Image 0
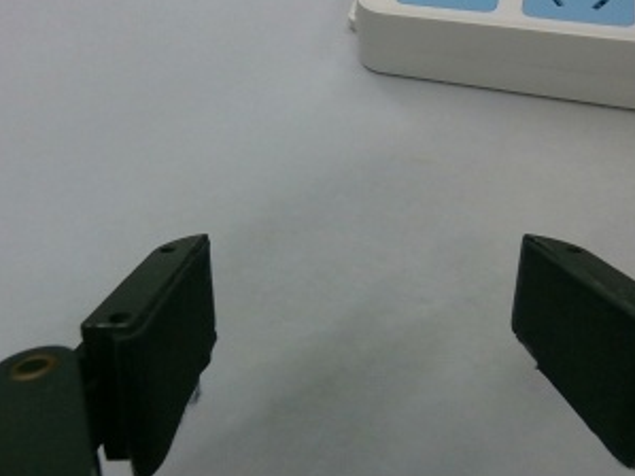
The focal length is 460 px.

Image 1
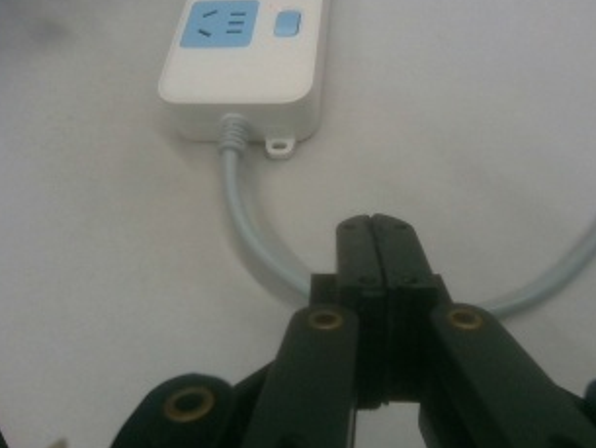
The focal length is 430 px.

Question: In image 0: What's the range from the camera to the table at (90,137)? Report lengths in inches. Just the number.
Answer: 7.3

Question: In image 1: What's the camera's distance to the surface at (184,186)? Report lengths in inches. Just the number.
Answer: 7.9

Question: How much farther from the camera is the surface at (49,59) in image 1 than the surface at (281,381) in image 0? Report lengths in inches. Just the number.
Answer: 4.9

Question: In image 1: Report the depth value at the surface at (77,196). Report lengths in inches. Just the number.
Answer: 8.1

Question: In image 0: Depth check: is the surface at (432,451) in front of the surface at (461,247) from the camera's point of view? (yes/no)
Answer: yes

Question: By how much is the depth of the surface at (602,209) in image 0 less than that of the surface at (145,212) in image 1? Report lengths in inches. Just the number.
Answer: 2.1

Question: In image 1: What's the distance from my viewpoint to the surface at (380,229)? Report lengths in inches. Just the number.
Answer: 4.4

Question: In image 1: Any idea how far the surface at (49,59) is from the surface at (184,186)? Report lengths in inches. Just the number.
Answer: 5.1

